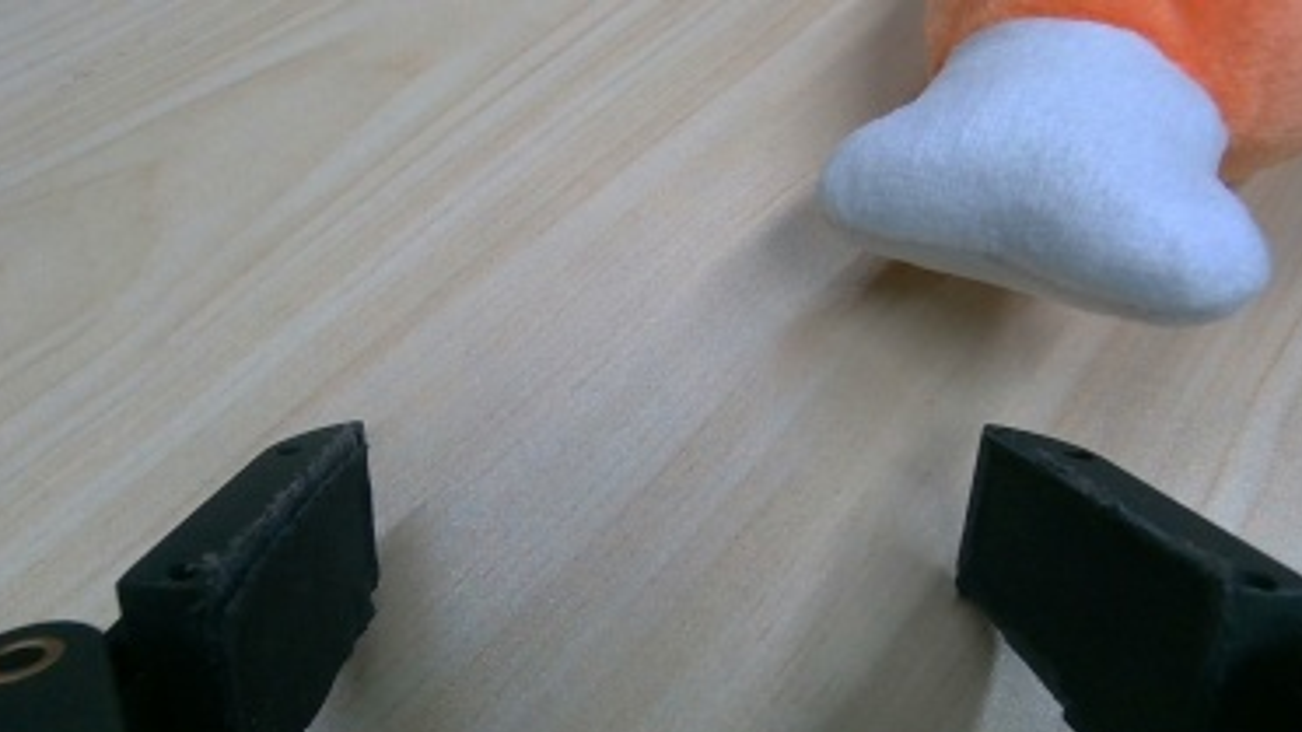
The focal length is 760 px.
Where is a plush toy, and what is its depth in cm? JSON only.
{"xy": [1037, 183], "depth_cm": 9.3}
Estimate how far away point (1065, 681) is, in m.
0.077
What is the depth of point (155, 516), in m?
0.111
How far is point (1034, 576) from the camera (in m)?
0.080
